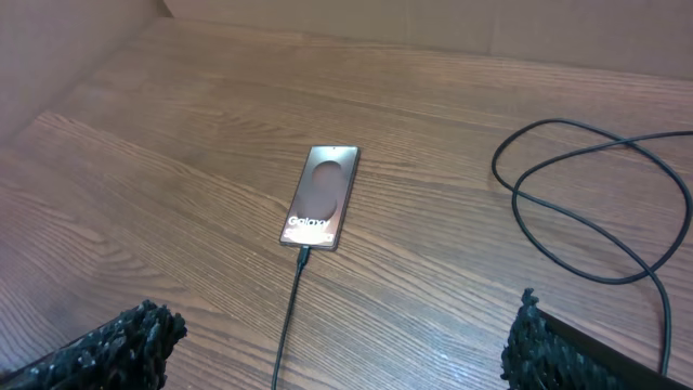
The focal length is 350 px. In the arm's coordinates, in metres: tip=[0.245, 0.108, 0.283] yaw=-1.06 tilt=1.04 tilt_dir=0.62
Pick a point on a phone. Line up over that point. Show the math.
Phone: pixel (314, 222)
Where the gripper would land: below the picture
Gap right in the picture ≈ -0.096 m
Gap up in the picture ≈ 0.204 m
Picture right, in the arm's axes = (cos(yaw), sin(yaw)) = (cos(-1.06), sin(-1.06)) = (0.489, -0.872)
Picture up, in the arm's axes = (-sin(yaw), cos(yaw)) = (0.872, 0.489)
Move = gap right × picture right + gap up × picture up = -0.096 × (0.489, -0.872) + 0.204 × (0.872, 0.489) = (0.131, 0.183) m
Goal = tip + move = (0.245, 0.108) + (0.131, 0.183) = (0.376, 0.291) m
Length of the move = √(0.131² + 0.183²) = 0.225 m
Already lined up (within 0.02 m)? 0.225 ≥ 0.02, so no
